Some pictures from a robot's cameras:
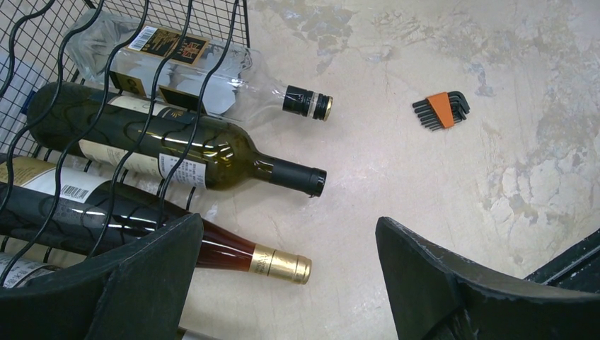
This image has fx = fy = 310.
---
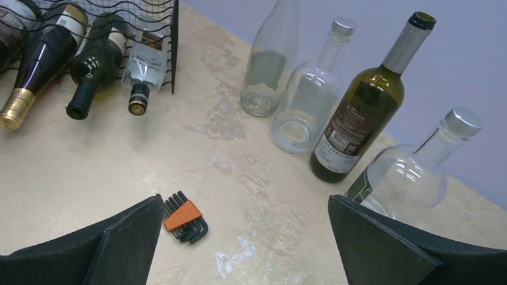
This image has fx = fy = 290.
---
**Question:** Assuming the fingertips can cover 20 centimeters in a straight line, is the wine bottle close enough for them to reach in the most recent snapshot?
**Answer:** no

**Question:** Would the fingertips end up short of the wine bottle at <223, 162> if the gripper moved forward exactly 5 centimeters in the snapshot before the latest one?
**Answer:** yes

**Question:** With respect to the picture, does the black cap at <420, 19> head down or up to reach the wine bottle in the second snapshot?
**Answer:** down

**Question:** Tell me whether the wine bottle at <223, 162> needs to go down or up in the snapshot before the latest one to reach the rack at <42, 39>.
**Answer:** up

